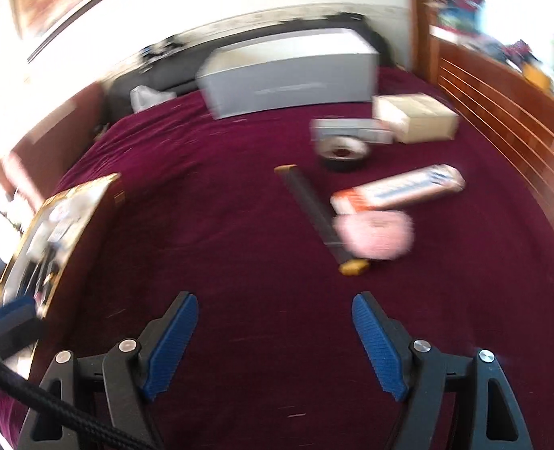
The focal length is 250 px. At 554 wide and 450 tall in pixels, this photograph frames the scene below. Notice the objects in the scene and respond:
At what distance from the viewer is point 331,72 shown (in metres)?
0.335

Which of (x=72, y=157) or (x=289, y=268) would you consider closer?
(x=289, y=268)

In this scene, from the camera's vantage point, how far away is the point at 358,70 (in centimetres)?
32.8

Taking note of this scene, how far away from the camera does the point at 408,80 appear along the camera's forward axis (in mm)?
443

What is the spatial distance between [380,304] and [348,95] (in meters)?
0.352

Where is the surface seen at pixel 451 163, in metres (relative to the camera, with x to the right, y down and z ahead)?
(0.221, -0.080, 0.250)

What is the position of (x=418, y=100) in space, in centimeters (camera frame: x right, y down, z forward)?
(21.0, -18.6, 29.0)

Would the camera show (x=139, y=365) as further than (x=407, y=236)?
No

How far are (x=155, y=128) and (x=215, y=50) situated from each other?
1043 millimetres

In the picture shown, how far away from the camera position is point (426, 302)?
0.155 m

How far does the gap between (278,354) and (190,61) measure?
1539 mm

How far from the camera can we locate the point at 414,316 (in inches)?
5.93

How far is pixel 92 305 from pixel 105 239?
3.72 inches

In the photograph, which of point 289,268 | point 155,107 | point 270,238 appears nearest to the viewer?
point 289,268

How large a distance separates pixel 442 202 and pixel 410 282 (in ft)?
0.347

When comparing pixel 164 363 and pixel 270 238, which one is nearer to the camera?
pixel 164 363

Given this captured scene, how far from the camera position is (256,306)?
18.1cm

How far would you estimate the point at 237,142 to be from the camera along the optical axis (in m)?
0.349

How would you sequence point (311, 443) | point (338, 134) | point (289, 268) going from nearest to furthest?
point (311, 443), point (289, 268), point (338, 134)

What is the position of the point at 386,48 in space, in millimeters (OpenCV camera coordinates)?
(653, -1055, 1089)

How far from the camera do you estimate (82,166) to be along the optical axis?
17.56 inches

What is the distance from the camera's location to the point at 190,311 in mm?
98

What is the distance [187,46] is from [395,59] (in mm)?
1358
